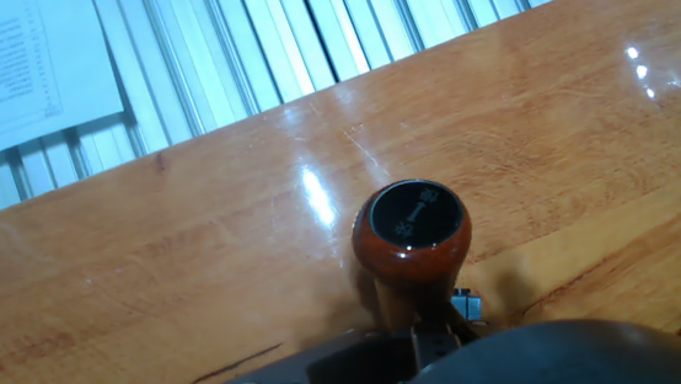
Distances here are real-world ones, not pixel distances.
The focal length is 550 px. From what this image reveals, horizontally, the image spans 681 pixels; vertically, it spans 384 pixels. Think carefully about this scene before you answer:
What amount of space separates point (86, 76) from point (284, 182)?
0.163 m

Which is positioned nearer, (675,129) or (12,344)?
(12,344)

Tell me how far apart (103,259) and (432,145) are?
0.259 m

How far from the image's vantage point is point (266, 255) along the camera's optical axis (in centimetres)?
41.4

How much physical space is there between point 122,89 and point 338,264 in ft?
0.698

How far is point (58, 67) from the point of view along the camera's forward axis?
410 mm

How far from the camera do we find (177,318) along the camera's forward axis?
408 mm

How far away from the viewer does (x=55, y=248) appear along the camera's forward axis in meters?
0.412

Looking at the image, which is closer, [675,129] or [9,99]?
[9,99]

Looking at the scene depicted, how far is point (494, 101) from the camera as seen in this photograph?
1.411 feet

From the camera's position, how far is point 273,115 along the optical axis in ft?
1.396

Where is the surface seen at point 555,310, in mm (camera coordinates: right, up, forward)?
(159, -88, 414)

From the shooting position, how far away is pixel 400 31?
437 mm

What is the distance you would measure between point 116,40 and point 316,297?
25.1 cm

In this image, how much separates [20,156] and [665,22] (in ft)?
1.673

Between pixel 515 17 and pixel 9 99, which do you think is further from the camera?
pixel 515 17

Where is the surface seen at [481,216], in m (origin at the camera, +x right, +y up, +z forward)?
(0.106, -0.018, 0.420)

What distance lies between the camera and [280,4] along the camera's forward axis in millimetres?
438

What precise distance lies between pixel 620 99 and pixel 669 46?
6.0cm

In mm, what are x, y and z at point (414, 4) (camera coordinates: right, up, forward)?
(59, 148, 440)

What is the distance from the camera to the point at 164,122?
426mm
